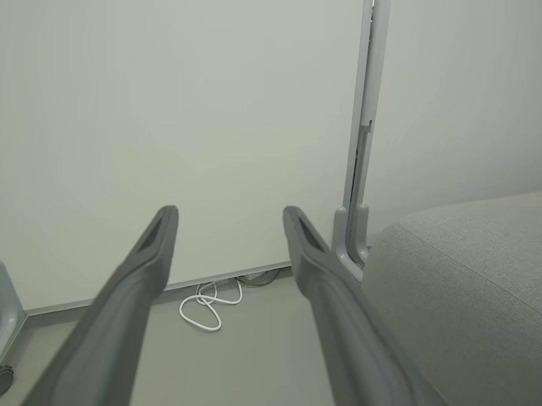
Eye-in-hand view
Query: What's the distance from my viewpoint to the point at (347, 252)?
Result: The z-distance from the camera to the point at (347, 252) is 98.5 centimeters.
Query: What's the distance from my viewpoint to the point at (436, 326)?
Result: The z-distance from the camera to the point at (436, 326) is 48.2 centimeters.
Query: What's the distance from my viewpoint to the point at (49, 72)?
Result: The z-distance from the camera to the point at (49, 72) is 49.9 centimeters.
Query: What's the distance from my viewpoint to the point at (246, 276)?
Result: The z-distance from the camera to the point at (246, 276) is 93.8 centimeters.
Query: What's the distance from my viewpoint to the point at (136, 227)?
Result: The z-distance from the camera to the point at (136, 227) is 68.3 centimeters.
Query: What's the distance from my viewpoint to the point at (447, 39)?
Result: The z-distance from the camera to the point at (447, 39) is 79.0 centimeters.
